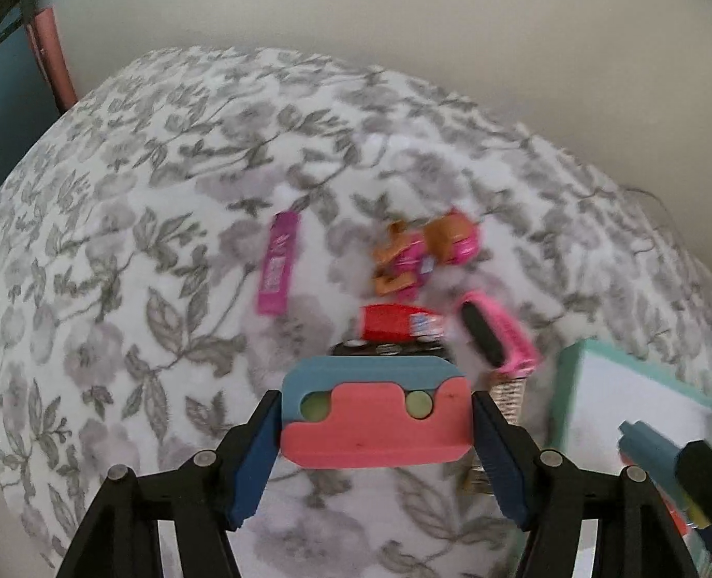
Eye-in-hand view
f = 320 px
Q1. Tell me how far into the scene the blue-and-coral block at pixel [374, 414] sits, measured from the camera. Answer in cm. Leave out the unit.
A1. 10.3

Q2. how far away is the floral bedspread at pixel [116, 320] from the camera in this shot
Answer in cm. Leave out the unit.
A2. 19.6

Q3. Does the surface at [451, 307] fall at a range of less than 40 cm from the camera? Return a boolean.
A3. True

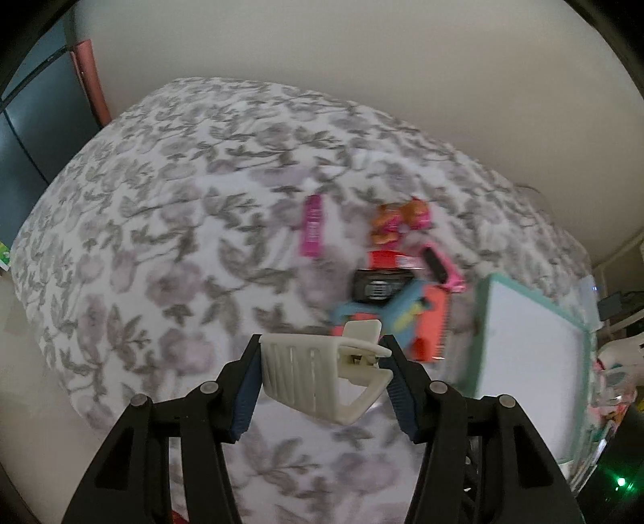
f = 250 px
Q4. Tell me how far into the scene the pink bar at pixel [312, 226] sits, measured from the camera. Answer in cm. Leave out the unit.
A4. 27.0

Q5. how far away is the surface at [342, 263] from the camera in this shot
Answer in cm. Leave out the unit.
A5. 26.6

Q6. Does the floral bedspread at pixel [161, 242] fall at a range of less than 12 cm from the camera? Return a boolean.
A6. False

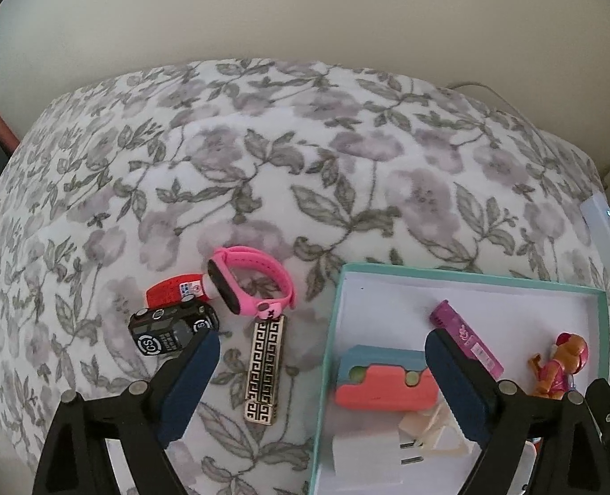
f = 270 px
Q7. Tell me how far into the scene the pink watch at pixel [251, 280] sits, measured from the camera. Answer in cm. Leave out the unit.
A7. 21.1

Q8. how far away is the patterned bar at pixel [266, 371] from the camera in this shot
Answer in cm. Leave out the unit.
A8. 17.1

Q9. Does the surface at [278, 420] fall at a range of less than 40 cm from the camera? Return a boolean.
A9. True

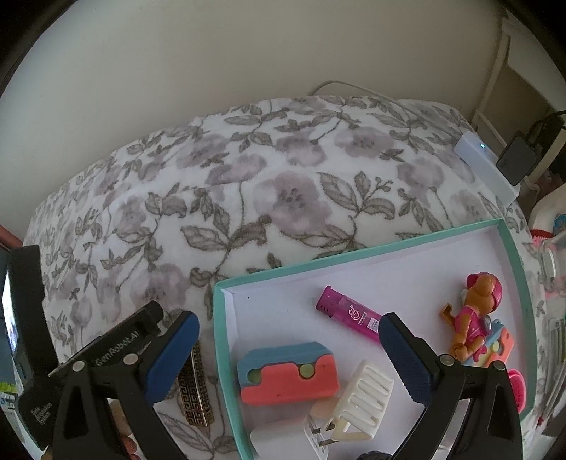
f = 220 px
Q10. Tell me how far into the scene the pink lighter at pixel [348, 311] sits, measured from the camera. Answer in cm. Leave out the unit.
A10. 15.2

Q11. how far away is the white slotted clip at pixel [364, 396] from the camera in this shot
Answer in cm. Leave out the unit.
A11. 10.0

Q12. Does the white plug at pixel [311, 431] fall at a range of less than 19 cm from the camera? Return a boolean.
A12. True

